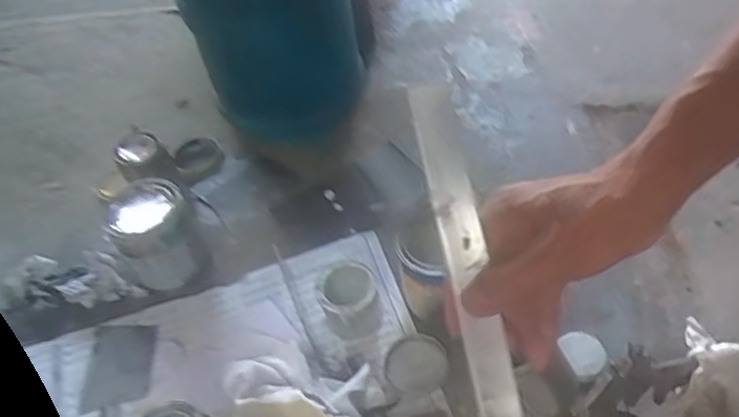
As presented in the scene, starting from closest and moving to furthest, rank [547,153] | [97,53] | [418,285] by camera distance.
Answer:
1. [418,285]
2. [547,153]
3. [97,53]

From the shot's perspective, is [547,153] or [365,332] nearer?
[365,332]

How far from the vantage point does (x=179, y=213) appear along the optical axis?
82.4cm

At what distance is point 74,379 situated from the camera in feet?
2.73

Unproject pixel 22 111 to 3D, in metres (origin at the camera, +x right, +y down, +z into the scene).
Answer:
(-0.640, -0.178, 1.172)

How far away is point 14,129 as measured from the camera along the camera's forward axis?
3.751ft

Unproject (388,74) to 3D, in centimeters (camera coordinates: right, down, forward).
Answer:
(3.4, -23.5, 111.7)

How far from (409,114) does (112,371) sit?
609 mm

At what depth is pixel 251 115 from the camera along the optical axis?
1.03 m

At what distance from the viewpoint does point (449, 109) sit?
1069mm

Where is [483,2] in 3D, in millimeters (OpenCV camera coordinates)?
(231, -419, 1294)

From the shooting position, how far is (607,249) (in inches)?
14.07

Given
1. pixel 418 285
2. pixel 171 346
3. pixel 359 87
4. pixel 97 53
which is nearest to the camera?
pixel 418 285

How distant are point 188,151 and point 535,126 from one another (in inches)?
22.63

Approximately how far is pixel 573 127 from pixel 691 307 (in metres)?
0.34

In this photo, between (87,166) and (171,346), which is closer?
(171,346)

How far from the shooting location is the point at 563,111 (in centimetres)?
105.5

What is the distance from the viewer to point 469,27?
124.1 centimetres

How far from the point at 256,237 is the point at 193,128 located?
313mm

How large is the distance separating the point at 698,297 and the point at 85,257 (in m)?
0.83

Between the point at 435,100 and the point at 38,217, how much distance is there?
688 mm

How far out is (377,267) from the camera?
0.87 metres

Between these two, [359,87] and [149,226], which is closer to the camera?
[149,226]
